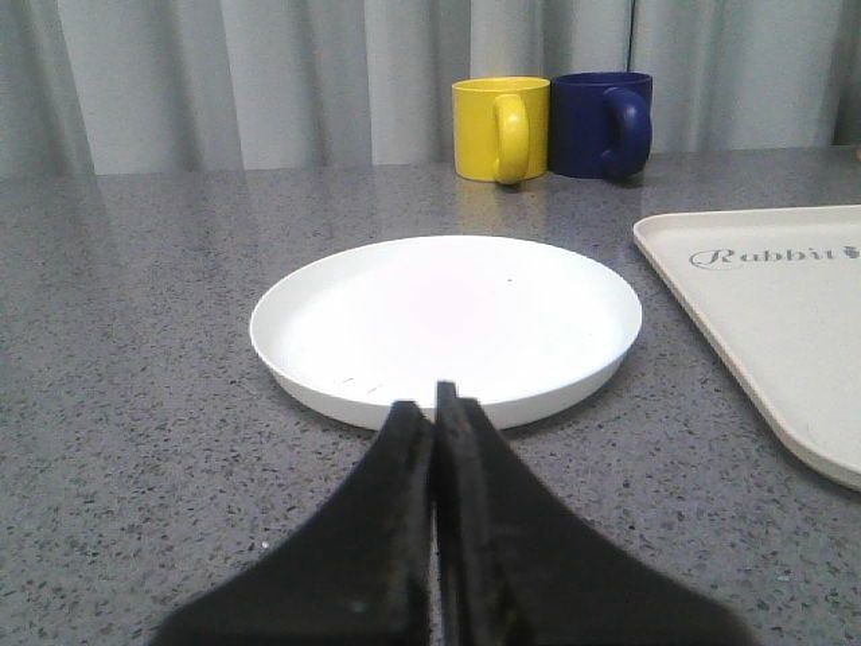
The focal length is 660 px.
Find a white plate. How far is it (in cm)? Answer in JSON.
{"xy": [447, 322], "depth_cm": 34.4}
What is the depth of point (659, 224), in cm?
44.1
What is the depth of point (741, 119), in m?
0.655
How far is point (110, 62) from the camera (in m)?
0.640
